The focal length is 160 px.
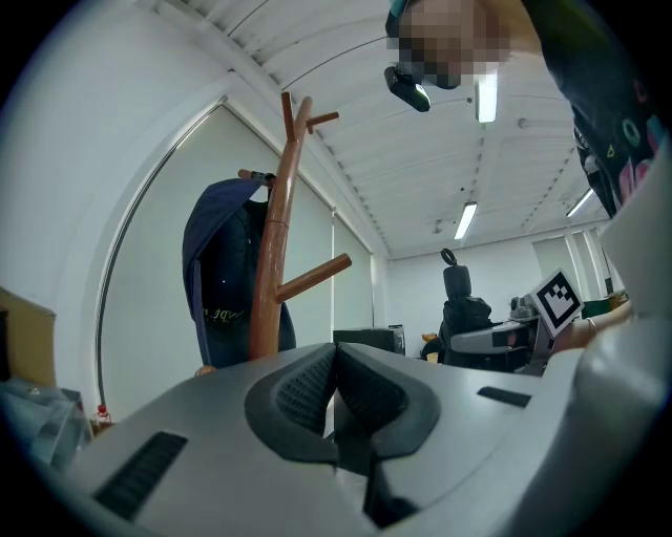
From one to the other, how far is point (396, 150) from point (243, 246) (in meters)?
2.223

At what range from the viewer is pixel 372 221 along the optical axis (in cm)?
306.7

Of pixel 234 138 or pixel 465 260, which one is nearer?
pixel 234 138

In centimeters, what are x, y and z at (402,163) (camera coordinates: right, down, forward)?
(88.6, -139.1, 180.5)

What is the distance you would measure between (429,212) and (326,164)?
2.201m

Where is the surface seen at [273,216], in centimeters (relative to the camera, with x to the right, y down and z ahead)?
(-8.2, -6.6, 19.4)

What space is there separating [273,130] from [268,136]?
0.084 m

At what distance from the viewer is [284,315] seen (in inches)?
8.15

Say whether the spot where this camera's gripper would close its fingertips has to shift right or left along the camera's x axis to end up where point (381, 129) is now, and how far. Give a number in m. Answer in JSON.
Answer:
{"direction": "right", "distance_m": 0.498}

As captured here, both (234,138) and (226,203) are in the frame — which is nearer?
(226,203)

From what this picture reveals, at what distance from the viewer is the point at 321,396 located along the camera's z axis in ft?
0.283

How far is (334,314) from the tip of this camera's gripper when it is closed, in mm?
1871

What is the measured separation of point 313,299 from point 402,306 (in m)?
3.118

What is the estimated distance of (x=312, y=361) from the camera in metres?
0.082

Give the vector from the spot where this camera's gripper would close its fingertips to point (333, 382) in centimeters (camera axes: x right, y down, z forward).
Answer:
(-1.0, 3.0, -1.0)

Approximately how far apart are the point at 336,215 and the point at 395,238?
2.022m

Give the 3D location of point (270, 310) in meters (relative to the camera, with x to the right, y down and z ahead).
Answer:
(-0.070, 0.047, 0.160)

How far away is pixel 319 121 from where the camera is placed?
0.306 metres

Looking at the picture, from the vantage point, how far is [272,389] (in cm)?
5.3

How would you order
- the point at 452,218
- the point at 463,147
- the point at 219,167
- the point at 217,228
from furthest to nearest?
the point at 452,218 → the point at 463,147 → the point at 219,167 → the point at 217,228

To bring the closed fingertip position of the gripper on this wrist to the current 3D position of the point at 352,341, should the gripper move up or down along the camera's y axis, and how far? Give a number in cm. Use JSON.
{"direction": "down", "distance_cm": 42.0}

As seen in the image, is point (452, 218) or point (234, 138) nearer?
point (234, 138)

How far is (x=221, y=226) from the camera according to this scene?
0.138 meters

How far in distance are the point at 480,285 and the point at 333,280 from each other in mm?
3621

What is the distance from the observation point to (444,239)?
3644 mm

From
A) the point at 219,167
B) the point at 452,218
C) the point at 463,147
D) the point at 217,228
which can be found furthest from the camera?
the point at 452,218

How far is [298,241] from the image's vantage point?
4.873 ft
